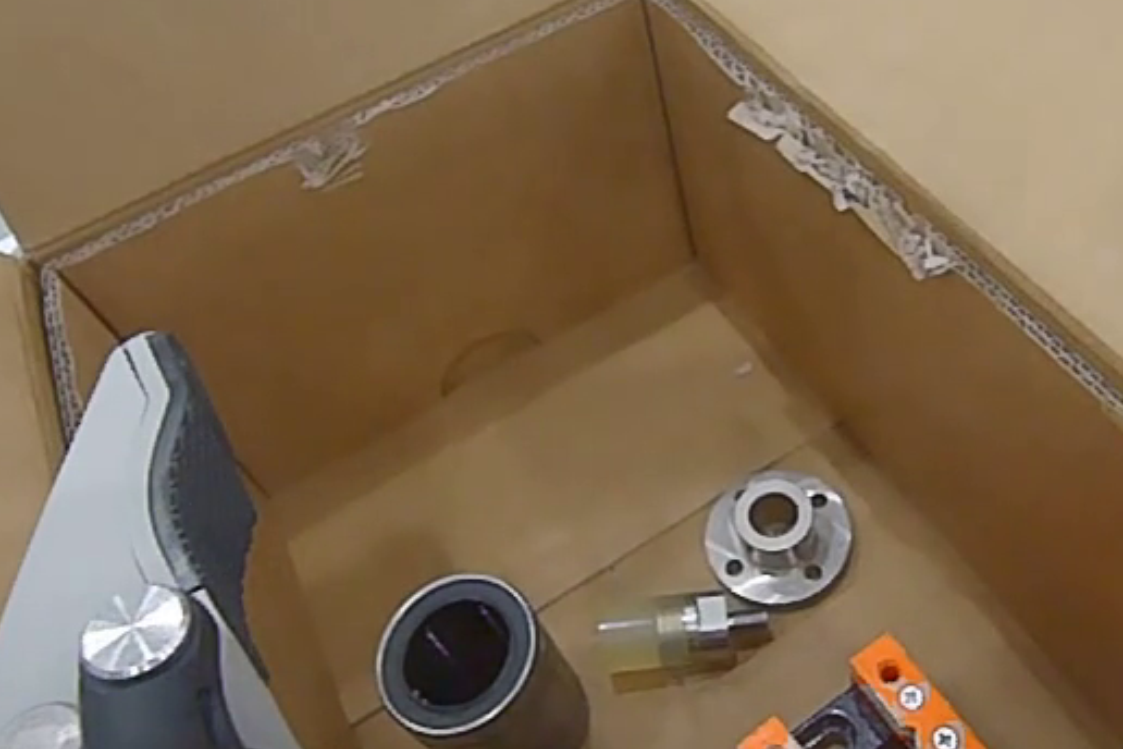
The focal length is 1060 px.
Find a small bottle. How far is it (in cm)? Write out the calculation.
Pixel: (695, 628)
Edge pixels: (594, 641), (769, 626)
Apparent span = √((769 - 594)² + (641 - 626)²) = 176 px
True span ≈ 6.3 cm
Depth = focal length · true span / apparent span = 1060 · 6.3 / 176 = 37.9 cm
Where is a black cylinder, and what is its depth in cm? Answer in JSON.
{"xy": [445, 676], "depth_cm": 35.1}
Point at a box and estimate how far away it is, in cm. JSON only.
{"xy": [967, 181], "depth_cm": 28.9}
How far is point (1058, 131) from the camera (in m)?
0.29
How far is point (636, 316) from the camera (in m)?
0.48
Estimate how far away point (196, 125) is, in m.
0.35
